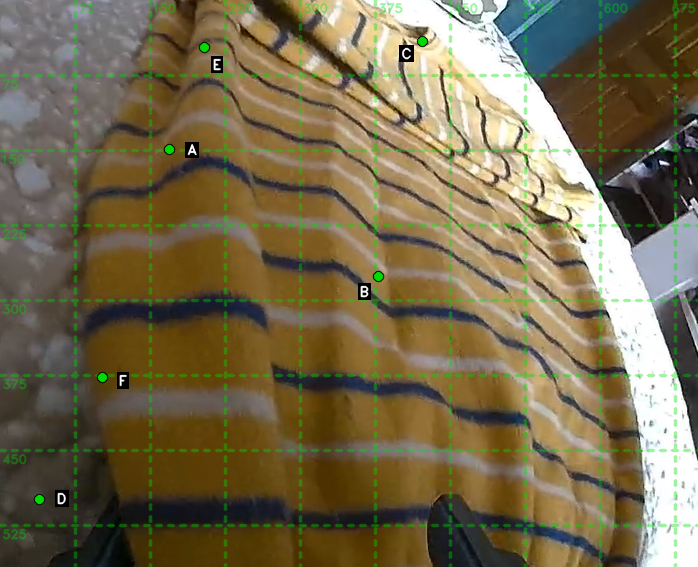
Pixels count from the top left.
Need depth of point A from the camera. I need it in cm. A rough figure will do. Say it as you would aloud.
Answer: fourteen centimetres
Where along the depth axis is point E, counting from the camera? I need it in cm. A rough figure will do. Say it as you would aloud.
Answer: seventeen centimetres
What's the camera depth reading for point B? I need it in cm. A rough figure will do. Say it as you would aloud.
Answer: twenty centimetres
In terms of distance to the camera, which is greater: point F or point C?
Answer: point C
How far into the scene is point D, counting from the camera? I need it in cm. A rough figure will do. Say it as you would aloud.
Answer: nine centimetres
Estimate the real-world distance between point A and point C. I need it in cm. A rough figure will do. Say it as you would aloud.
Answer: forty centimetres
